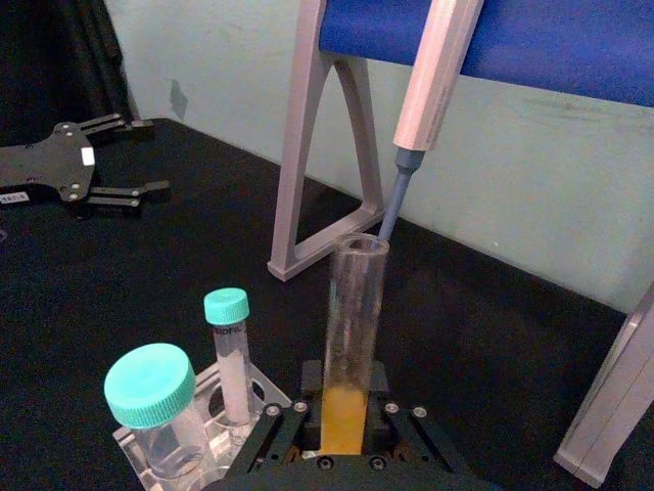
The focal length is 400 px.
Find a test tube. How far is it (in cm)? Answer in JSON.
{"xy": [343, 365], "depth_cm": 13.1}
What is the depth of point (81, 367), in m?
0.315
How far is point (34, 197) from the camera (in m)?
0.305
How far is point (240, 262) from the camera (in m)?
0.422
